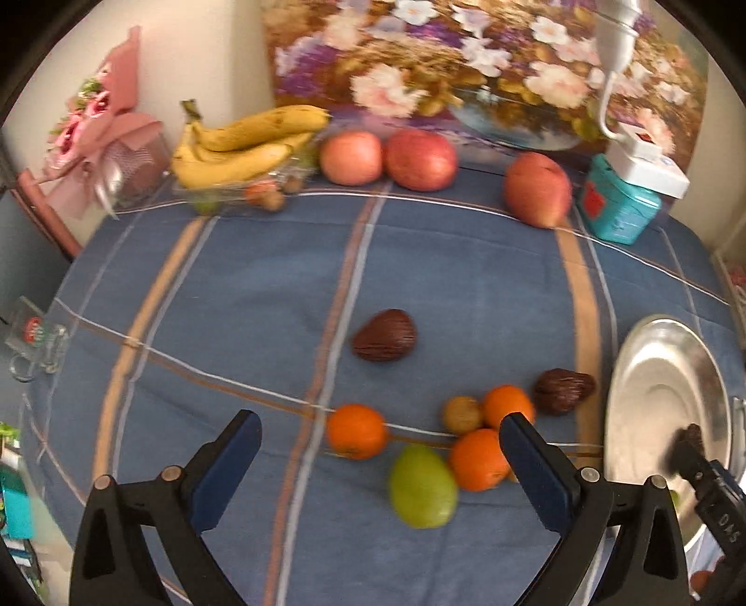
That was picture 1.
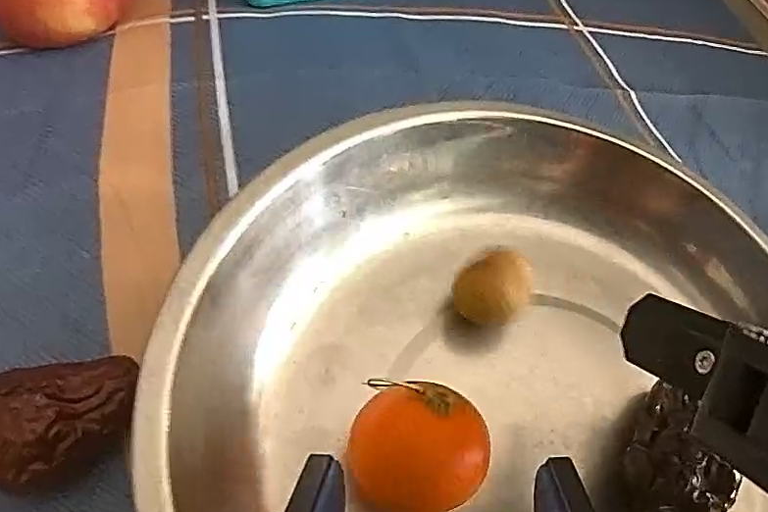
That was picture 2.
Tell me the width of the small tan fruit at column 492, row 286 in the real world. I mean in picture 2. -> About 28 mm across.
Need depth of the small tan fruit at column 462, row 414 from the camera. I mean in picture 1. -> About 166 mm from the camera.
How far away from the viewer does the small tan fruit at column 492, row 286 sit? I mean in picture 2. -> Approximately 187 mm.
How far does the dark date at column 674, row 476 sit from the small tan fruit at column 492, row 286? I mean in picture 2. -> My estimate is 79 mm.
